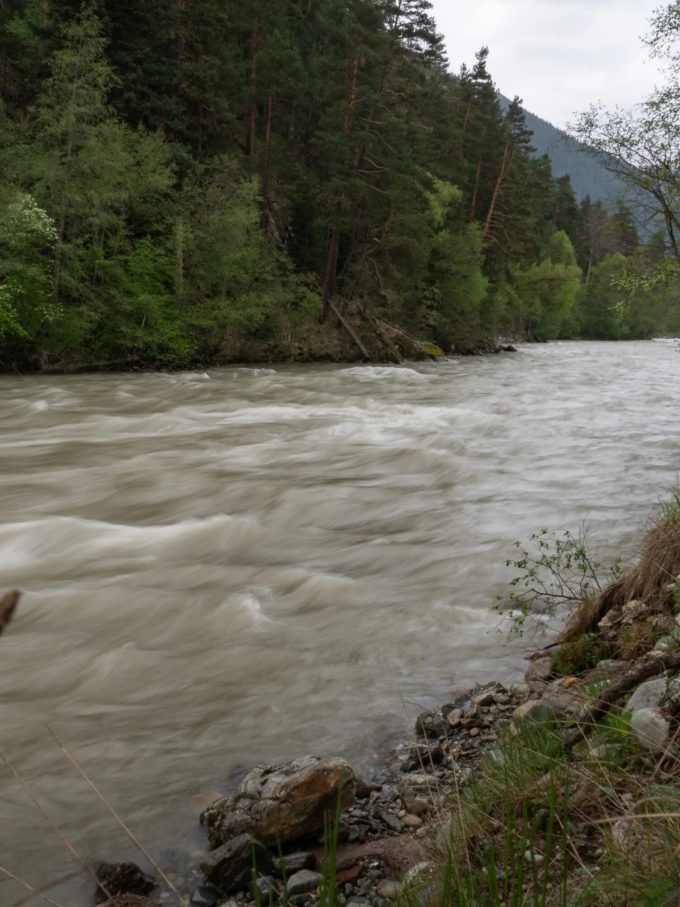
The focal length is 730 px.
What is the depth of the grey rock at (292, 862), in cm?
298.0
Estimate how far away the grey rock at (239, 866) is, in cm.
296.5
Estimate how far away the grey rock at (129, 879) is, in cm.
296.3
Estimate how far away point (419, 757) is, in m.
3.699
